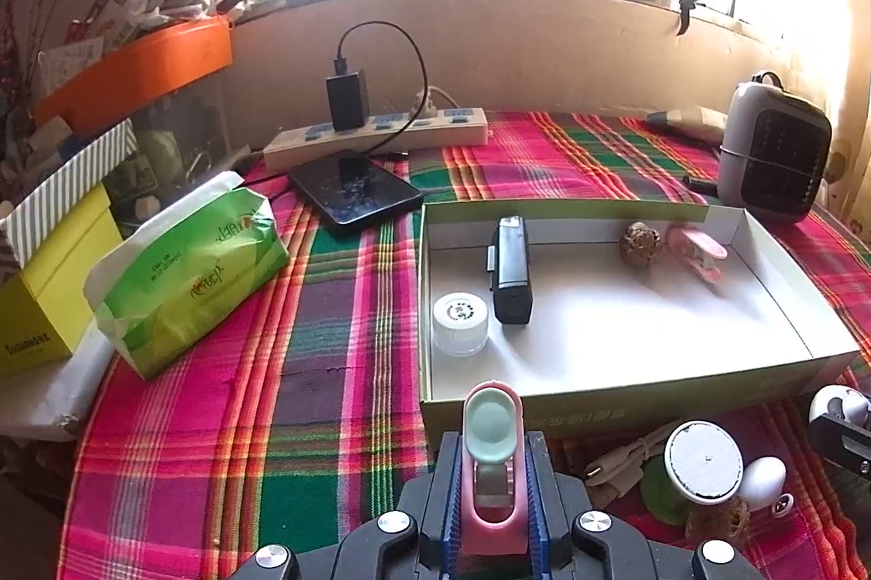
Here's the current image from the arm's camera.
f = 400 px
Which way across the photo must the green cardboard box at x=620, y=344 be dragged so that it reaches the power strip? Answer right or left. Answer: left
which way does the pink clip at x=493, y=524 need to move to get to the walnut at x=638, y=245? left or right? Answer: right
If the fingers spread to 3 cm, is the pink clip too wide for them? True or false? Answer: false
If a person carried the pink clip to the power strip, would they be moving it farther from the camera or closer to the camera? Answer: farther
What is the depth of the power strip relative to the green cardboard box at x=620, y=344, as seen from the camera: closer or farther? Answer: farther
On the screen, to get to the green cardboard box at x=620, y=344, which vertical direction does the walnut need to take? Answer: down
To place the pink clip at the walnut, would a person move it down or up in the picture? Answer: up
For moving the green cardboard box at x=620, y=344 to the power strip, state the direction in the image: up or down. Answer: up
